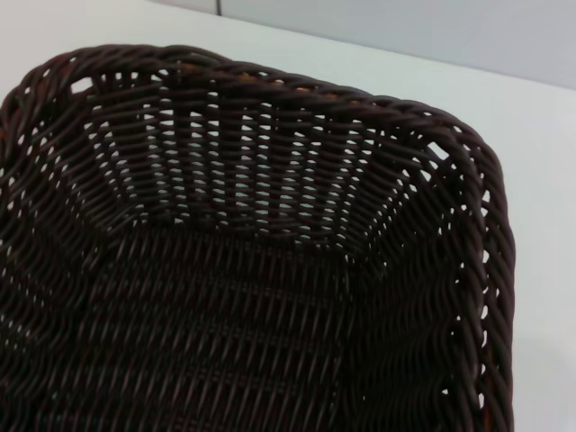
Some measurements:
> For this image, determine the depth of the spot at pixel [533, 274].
308 mm
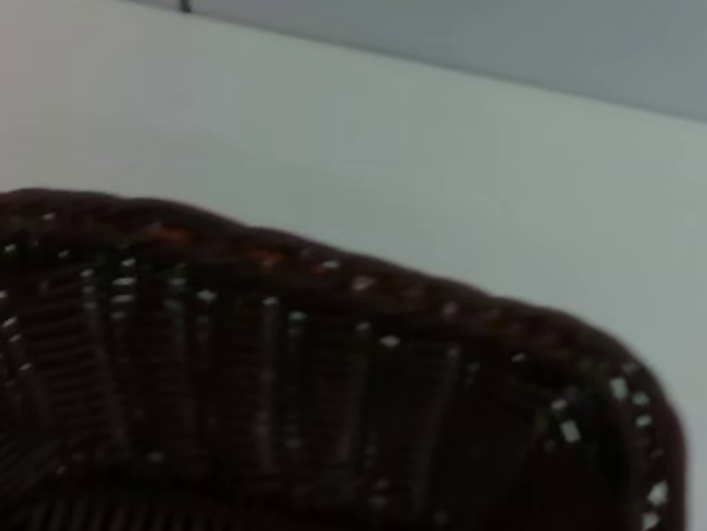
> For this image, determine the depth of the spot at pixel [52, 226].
340 mm
